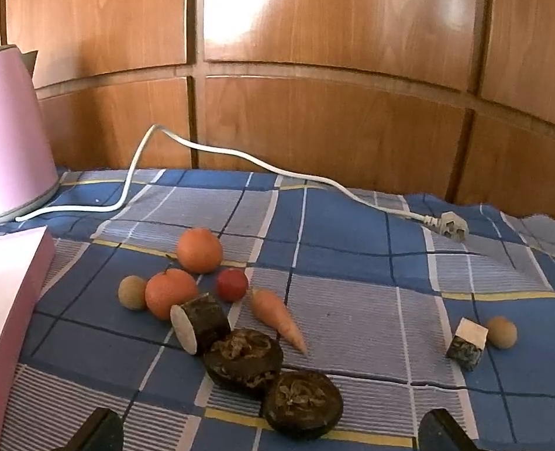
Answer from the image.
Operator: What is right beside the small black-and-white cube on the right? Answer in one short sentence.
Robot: A small round brown object is right next to the cube.
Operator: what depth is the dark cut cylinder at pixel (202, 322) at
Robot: 219 mm
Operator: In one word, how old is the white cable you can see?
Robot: Unknown
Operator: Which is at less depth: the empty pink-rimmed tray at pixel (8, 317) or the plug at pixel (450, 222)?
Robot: the empty pink-rimmed tray
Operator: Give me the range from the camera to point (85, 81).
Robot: 501 mm
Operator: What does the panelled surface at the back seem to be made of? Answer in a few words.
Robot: Brown, glossy wood
